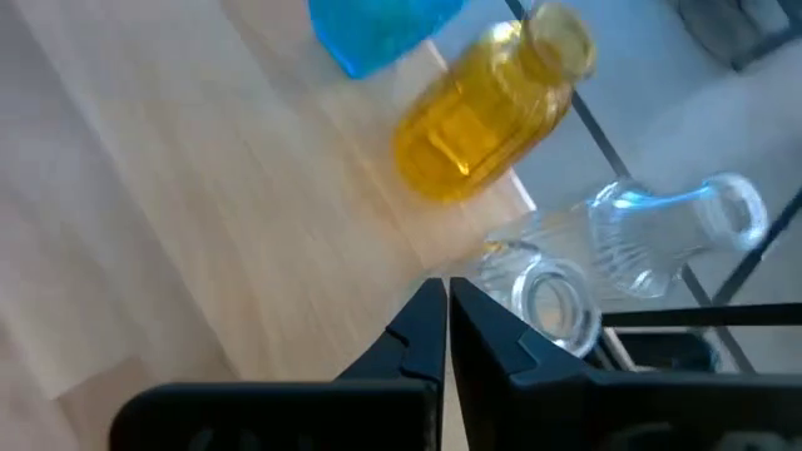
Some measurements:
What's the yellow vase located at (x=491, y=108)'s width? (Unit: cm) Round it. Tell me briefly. I'd say 5cm.
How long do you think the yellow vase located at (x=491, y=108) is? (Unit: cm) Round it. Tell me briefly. Estimated 11cm.
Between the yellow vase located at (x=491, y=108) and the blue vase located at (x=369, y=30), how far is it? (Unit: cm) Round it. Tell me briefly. About 8cm.
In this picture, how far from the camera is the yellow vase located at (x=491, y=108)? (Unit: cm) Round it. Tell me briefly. It's roughly 18cm from the lens.
